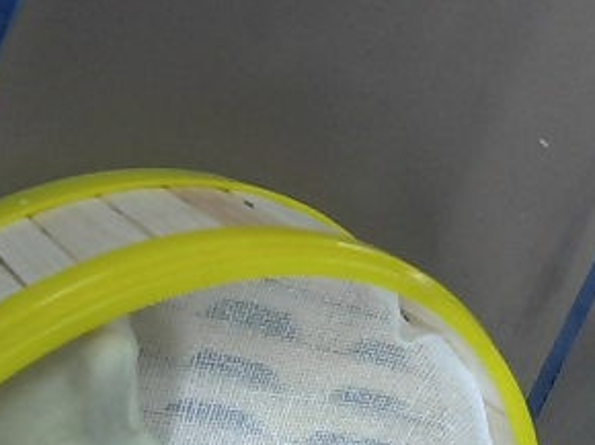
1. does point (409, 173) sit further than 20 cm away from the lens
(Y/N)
Y
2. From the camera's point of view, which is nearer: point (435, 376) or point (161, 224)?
point (161, 224)
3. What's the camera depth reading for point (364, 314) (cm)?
26.5 cm
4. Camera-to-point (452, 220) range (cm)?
32.2 cm
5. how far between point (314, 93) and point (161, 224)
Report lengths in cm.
8.3 cm
